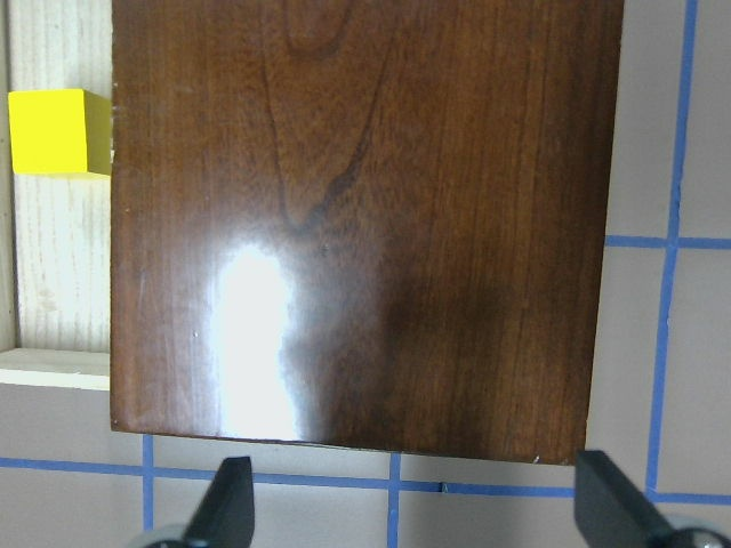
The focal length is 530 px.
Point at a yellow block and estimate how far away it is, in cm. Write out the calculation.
Pixel: (59, 126)
Edges: (59, 90), (59, 175)
Span in the image = 175 - 90 = 85 px
Actual span: about 5.6 cm
Distance = focal length * actual span / span in the image = 530 * 5.6 / 85 = 34.9 cm
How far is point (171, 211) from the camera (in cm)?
28.0
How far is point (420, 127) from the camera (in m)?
0.269
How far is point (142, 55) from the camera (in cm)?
27.1
